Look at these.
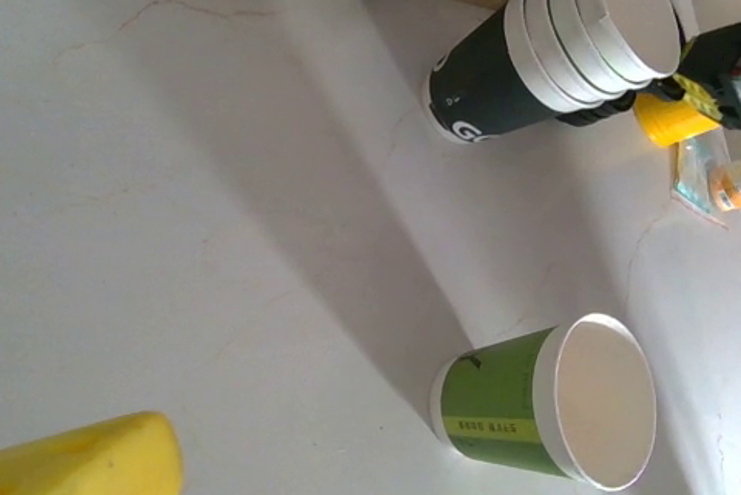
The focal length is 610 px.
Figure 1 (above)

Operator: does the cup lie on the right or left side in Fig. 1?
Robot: right
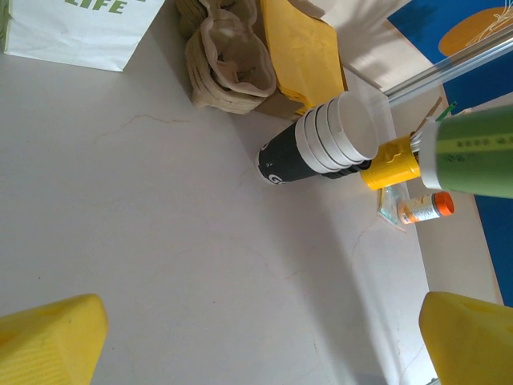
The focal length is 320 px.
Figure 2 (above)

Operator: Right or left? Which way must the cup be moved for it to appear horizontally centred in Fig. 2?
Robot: left
